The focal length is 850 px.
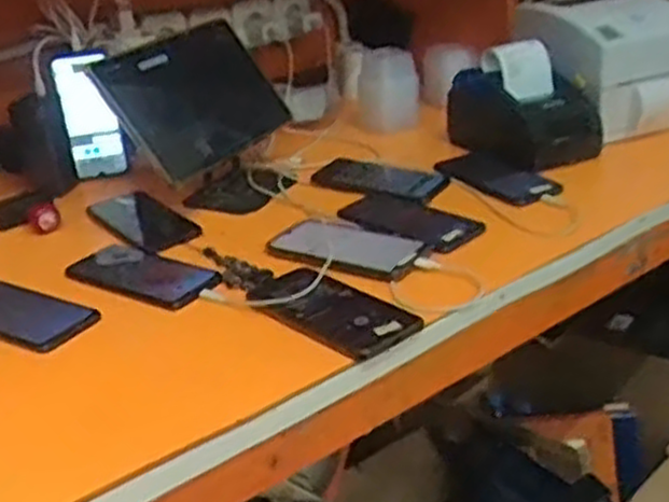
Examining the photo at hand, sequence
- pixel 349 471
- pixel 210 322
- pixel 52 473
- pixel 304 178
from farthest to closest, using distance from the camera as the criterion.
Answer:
pixel 349 471 > pixel 304 178 > pixel 210 322 > pixel 52 473

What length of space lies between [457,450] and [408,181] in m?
0.478

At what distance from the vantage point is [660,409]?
5.228ft

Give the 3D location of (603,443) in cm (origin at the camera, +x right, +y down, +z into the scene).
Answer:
(41.3, 29.5, 129.4)

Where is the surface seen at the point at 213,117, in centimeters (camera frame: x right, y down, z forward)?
(-16.7, -18.4, 117.3)

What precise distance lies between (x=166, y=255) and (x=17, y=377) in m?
0.236

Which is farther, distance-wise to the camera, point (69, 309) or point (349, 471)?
point (349, 471)

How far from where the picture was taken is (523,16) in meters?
1.255

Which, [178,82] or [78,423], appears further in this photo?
[178,82]

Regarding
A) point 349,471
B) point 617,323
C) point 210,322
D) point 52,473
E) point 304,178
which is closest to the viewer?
point 52,473

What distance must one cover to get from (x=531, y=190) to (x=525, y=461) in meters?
0.449

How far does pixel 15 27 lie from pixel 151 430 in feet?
2.564

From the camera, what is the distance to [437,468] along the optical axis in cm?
129.8

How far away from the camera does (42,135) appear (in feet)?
3.787

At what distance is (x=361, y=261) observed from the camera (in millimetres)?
904

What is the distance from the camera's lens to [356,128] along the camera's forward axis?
121.8 cm

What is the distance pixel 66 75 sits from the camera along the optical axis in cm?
115.5

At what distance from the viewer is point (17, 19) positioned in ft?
4.068

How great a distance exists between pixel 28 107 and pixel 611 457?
98.8 centimetres

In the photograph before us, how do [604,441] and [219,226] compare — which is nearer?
[219,226]

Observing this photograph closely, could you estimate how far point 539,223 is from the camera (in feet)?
2.963

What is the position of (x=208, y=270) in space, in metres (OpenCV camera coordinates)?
(-0.130, 0.021, 0.873)

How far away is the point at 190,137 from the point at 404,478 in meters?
0.604
